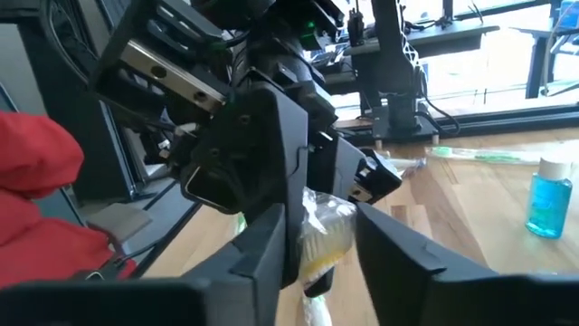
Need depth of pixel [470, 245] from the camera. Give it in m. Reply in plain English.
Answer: Pixel [470, 245] sits 0.322m from the camera.
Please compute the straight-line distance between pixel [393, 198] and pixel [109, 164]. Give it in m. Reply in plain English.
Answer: The 3D distance between pixel [393, 198] and pixel [109, 164] comes to 2.602m.
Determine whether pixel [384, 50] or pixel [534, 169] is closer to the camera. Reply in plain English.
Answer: Weighing pixel [384, 50] against pixel [534, 169] for camera distance, the nearer is pixel [534, 169].
